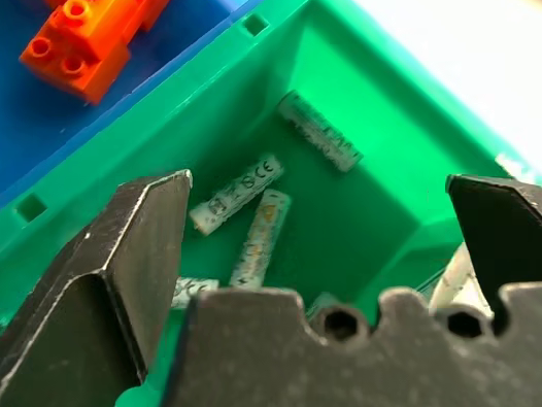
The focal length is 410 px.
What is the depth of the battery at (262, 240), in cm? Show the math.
Actual size ~ 1.2 cm
Endpoints: (247, 236), (273, 244)
Size in the image = sqrt((273 - 247)**2 + (244 - 236)**2) = 27 px
Depth = focal length * actual size / size in the image = 410 * 1.2 / 27 = 18.2 cm
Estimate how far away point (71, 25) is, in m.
0.163
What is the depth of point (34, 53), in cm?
16.9
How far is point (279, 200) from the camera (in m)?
0.190
